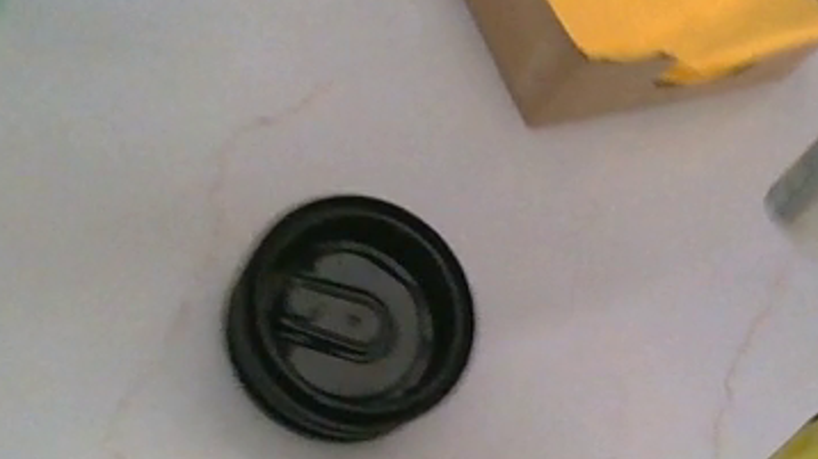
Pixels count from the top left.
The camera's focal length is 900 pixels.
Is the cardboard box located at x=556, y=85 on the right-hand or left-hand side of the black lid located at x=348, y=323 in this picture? Right
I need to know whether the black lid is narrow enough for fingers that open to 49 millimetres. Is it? Nope
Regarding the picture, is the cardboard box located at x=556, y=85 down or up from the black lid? Up
